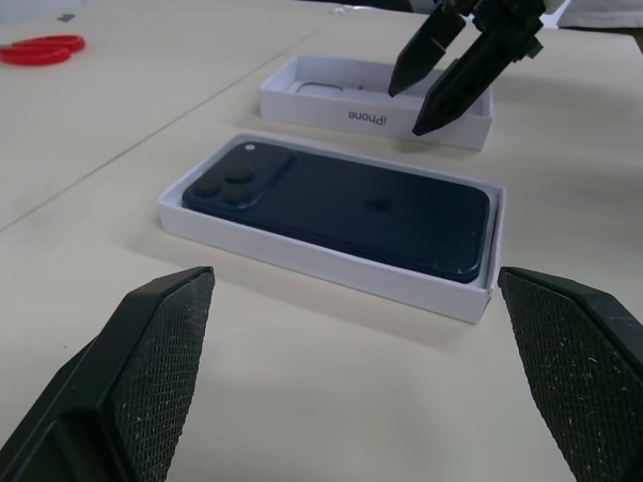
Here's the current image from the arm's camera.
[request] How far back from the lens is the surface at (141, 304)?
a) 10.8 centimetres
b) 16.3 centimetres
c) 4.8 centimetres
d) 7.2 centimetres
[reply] d
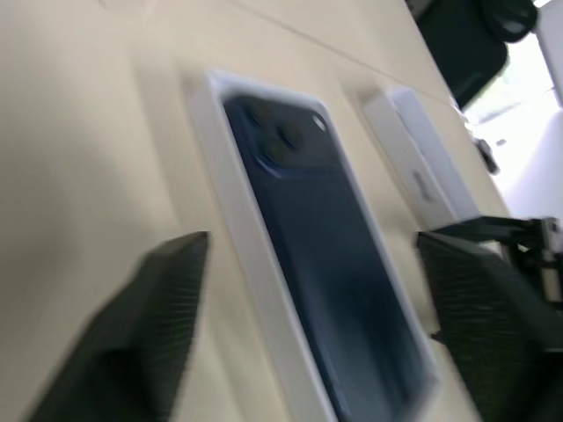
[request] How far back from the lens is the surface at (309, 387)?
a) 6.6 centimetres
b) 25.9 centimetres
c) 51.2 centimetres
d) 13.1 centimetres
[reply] d
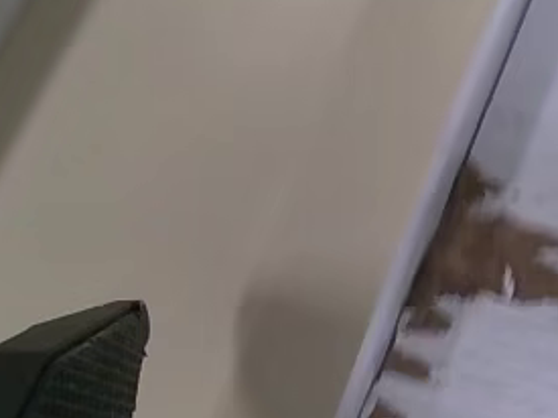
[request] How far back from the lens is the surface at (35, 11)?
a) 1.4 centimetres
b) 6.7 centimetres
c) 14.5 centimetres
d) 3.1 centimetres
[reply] c
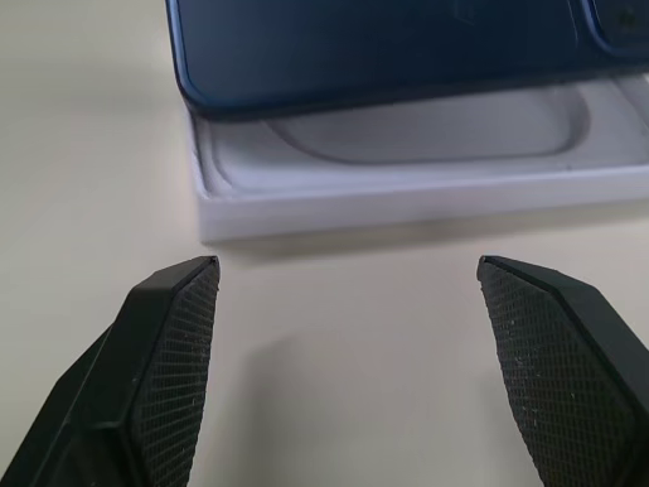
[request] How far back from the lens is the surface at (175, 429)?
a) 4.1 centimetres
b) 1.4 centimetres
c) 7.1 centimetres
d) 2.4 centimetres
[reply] c
